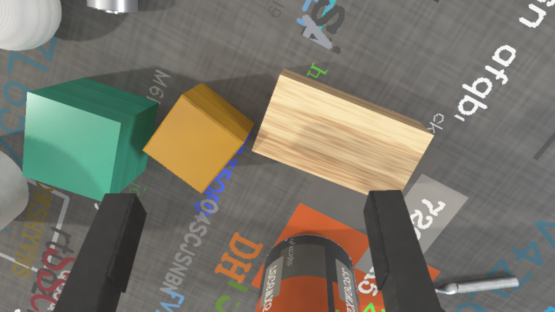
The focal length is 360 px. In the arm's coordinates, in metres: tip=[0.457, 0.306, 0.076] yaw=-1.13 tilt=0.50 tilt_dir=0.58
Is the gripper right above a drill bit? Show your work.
Drill bit: pixel (479, 285)
Where the gripper would land: (270, 149)
Gap right in the picture ≈ 0.114 m
Gap up in the picture ≈ -0.087 m
Picture right, in the arm's axes = (cos(yaw), sin(yaw)) = (cos(-1.13), sin(-1.13)) = (0.427, -0.904)
Picture up, in the arm's axes = (-sin(yaw), cos(yaw)) = (0.904, 0.427)
Move = gap right × picture right + gap up × picture up = 0.114 × (0.427, -0.904) + (-0.087) × (0.904, 0.427) = (-0.030, -0.140) m
Goal = tip + move = (0.457, 0.306) + (-0.030, -0.140) = (0.427, 0.166) m
Distance to move = √((-0.030)² + (-0.140)²) = 0.143 m
Lined up (within 0.02 m)? 0.143 ≥ 0.02, so no
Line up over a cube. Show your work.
Cube: pixel (199, 136)
Where the gripper would land: (270, 149)
Gap right in the picture ≈ -0.030 m
Gap up in the picture ≈ 0.009 m
Picture right, in the arm's axes = (cos(yaw), sin(yaw)) = (cos(-1.13), sin(-1.13)) = (0.427, -0.904)
Picture up, in the arm's axes = (-sin(yaw), cos(yaw)) = (0.904, 0.427)
Move = gap right × picture right + gap up × picture up = -0.030 × (0.427, -0.904) + 0.009 × (0.904, 0.427) = (-0.005, 0.031) m
Goal = tip + move = (0.457, 0.306) + (-0.005, 0.031) = (0.452, 0.337) m
Distance to move = √((-0.005)² + 0.031²) = 0.031 m
Lined up to begin with (within 0.02 m)? 0.031 ≥ 0.02, so no
